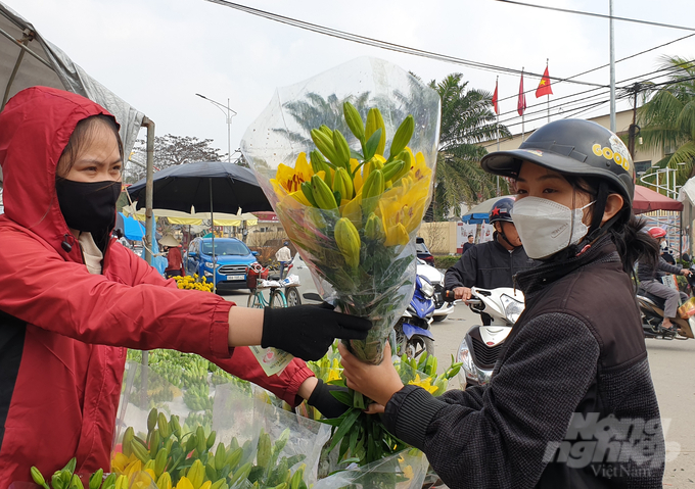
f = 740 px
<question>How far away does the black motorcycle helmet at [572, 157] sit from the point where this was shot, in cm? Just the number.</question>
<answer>138.6</answer>
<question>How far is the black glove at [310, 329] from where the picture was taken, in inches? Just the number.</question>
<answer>49.2</answer>
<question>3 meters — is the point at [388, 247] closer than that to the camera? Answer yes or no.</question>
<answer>Yes.</answer>
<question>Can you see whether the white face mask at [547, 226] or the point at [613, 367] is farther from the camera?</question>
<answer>white face mask at [547, 226]</answer>
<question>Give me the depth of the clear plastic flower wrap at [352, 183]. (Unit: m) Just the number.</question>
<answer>1.252</answer>
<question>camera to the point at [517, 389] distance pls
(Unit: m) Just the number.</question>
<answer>1.211</answer>
